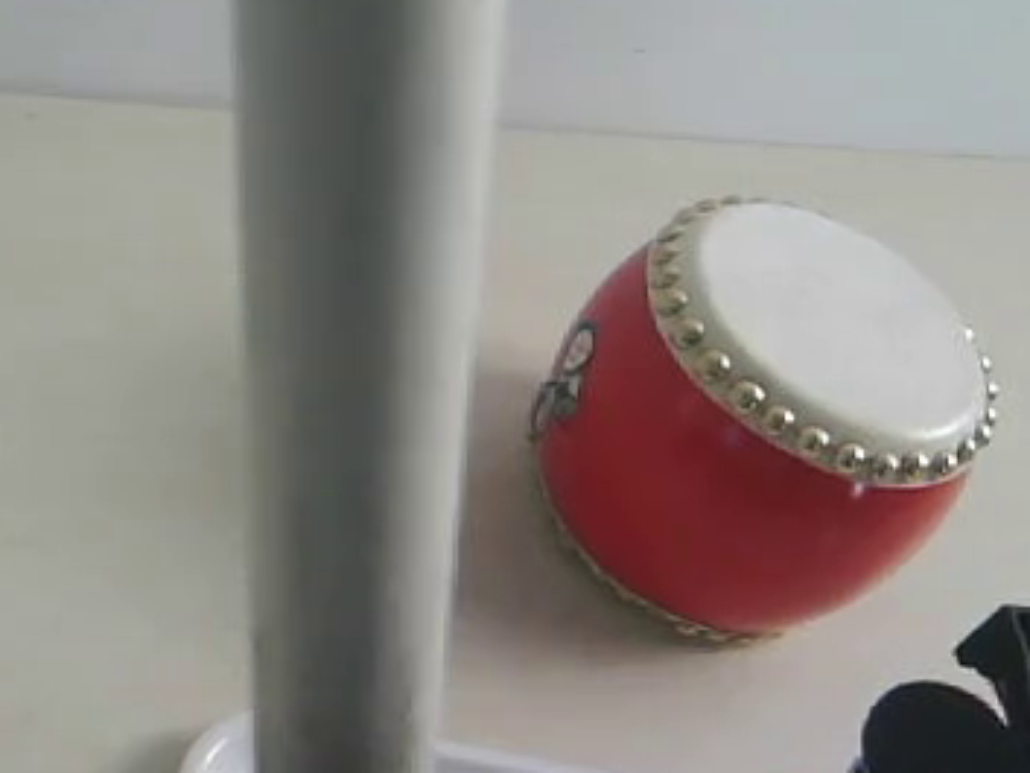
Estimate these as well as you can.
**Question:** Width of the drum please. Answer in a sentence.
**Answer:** Edge to edge, the drum spans 0.150 metres.

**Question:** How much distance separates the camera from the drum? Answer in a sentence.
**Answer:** The z-distance from the camera to the drum is 0.437 metres.

